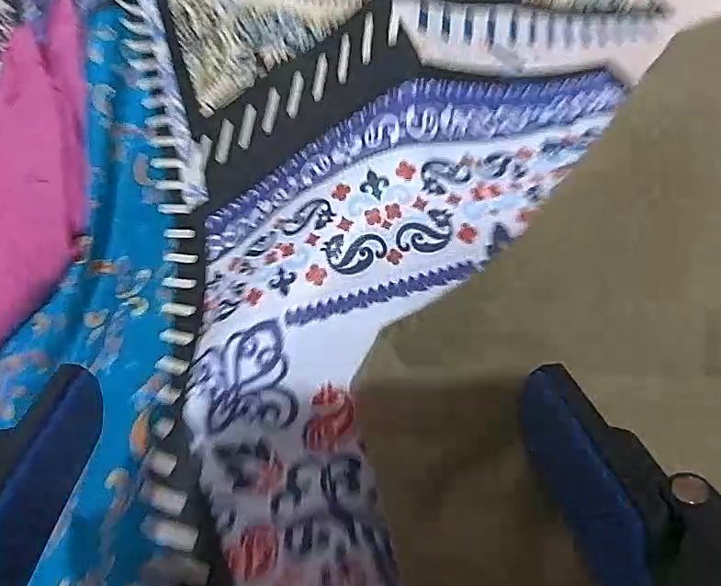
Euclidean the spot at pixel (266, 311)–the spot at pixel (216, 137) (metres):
0.076
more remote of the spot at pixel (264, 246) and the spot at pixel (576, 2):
spot at pixel (576, 2)
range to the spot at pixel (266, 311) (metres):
0.140
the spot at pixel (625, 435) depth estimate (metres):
0.089
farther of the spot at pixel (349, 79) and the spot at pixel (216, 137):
spot at pixel (216, 137)
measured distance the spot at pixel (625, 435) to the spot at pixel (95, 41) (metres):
0.226
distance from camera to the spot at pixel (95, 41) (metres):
0.195
